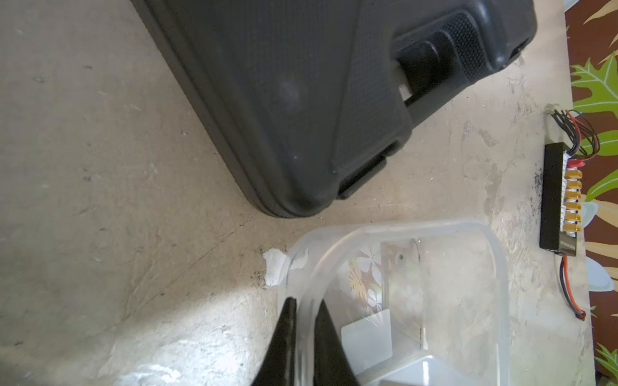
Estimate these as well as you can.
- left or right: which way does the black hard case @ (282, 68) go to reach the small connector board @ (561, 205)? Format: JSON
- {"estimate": "right"}
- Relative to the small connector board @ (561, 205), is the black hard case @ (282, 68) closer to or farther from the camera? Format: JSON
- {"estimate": "closer"}
